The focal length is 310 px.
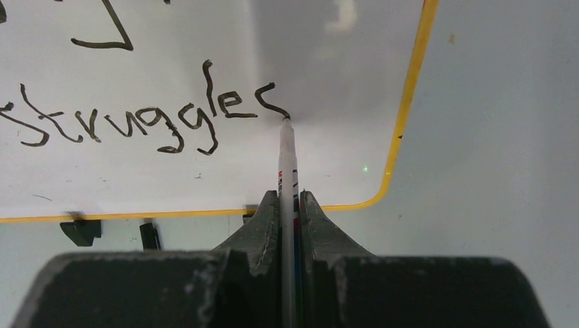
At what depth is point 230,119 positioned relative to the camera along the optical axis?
180mm

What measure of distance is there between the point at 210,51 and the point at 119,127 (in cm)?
8.1

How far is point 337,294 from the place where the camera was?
3.3 centimetres

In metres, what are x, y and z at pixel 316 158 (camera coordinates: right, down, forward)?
(0.018, -0.004, 0.204)

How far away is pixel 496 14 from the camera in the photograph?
10.17 inches

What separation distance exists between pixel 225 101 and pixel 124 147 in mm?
80

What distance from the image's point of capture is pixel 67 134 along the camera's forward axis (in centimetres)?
19.1

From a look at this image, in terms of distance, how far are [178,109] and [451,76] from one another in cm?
22.6

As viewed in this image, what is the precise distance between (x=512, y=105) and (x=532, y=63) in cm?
3.9

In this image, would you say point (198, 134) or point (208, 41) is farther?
point (198, 134)

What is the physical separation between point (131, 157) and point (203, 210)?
0.238 ft

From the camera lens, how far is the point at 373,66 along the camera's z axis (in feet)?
0.499

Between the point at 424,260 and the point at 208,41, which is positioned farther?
the point at 208,41

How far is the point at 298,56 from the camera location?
0.491ft

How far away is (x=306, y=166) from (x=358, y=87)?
0.069 meters

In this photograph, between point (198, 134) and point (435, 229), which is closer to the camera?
point (198, 134)

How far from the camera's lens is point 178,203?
0.245 meters

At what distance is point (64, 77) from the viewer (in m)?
0.160

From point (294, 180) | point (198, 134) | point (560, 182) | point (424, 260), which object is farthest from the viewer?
point (560, 182)

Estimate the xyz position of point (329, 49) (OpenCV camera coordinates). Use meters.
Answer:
(0.019, -0.055, 0.146)

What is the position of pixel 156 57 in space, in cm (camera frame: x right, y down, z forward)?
(-6.6, -5.2, 15.1)

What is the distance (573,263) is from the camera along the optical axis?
0.854 ft

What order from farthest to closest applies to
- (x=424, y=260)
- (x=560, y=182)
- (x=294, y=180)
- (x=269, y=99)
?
(x=560, y=182) > (x=269, y=99) > (x=294, y=180) > (x=424, y=260)
